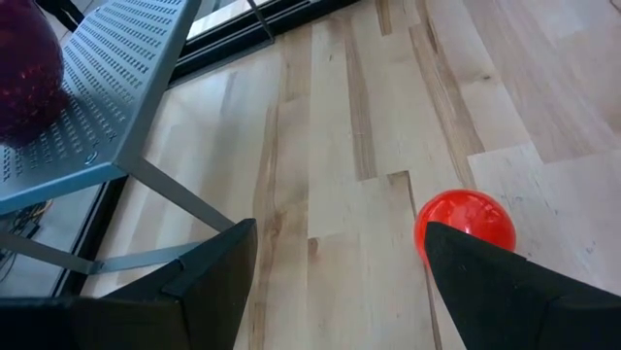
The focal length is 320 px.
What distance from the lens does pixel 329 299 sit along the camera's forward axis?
0.727ft

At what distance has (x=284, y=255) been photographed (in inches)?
10.09

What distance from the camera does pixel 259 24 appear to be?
451 mm

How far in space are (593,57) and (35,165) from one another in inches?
16.28

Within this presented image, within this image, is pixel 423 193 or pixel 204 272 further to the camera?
pixel 423 193

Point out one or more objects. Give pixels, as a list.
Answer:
- red ball (466, 226)

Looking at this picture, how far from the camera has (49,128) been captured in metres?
0.247

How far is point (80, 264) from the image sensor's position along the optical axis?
0.336 m

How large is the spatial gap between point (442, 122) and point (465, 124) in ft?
0.057

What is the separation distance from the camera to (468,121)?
0.821 feet

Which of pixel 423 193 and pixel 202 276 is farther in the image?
pixel 423 193

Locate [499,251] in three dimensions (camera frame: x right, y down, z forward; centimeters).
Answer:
(4.8, 1.9, 8.0)

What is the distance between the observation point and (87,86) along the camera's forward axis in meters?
0.266

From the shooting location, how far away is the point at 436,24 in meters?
0.326

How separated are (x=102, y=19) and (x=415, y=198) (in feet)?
1.336

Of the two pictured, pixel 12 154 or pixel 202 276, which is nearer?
pixel 202 276

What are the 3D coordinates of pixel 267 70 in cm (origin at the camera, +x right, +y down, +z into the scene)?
(-6.1, -14.2, 41.5)

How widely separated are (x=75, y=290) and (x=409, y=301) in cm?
34.7
